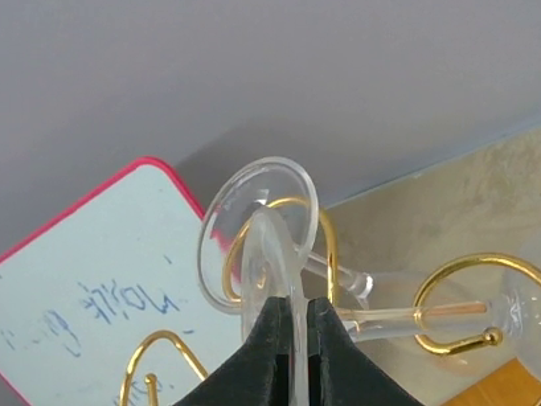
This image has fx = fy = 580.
depth of the spot at (525, 189)
Answer in a sentence. Answer: From the lens, the spot at (525, 189) is about 53 cm away.
Depth of the spot at (525, 40) from the viewer? Answer in a sentence. Answer: The camera's distance to the spot at (525, 40) comes out to 46 cm.
Kindly provide the distance between the spot at (525, 189) and the spot at (53, 327). Answer in a sentence. Answer: A straight line from the spot at (525, 189) to the spot at (53, 327) would be 51 cm long.
Next, the distance between the spot at (425, 189) and the spot at (277, 319). Answer in a sentence. Answer: A string stretched from the spot at (425, 189) to the spot at (277, 319) would measure 51 cm.
